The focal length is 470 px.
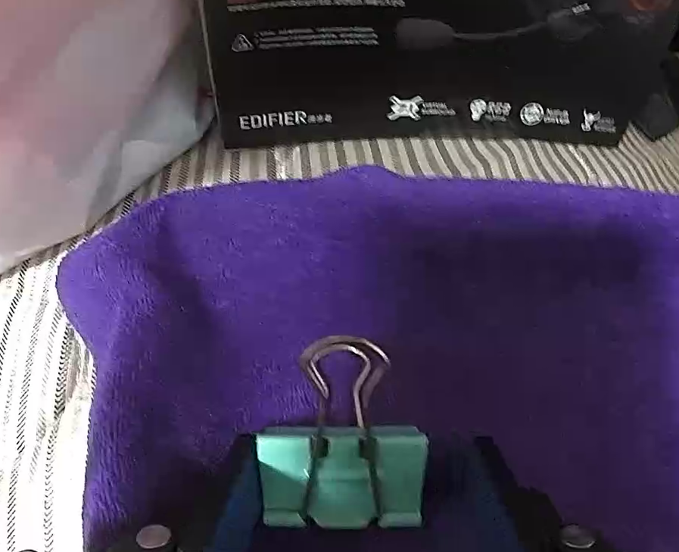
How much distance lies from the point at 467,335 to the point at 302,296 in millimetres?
53

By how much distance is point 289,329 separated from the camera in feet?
0.456

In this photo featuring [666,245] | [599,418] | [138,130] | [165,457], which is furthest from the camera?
[138,130]

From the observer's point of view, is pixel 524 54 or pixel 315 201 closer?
pixel 315 201

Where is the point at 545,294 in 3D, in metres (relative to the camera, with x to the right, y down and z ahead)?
(0.071, 0.005, 0.149)

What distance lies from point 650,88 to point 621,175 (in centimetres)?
5.1

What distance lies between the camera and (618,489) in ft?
0.368

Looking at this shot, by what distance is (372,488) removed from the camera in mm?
105

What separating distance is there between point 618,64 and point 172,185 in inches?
8.40

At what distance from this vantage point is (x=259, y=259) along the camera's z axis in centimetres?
13.6

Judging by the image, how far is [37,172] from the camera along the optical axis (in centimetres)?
13.0

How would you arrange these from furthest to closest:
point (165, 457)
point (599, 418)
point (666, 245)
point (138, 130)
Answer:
point (138, 130), point (666, 245), point (599, 418), point (165, 457)

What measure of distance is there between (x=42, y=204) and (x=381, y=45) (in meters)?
0.141

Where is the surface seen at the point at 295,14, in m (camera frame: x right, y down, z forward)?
(-0.017, -0.098, 0.154)

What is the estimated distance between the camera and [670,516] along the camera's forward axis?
0.105 metres

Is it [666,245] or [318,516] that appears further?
[666,245]

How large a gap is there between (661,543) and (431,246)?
0.122m

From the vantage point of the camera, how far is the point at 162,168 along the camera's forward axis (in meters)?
0.197

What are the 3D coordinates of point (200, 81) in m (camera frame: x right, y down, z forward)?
(-0.061, -0.086, 0.185)

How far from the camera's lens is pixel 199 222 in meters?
0.133

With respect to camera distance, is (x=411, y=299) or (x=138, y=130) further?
(x=138, y=130)

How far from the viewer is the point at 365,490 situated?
10.5 centimetres

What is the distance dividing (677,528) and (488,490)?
0.083 meters
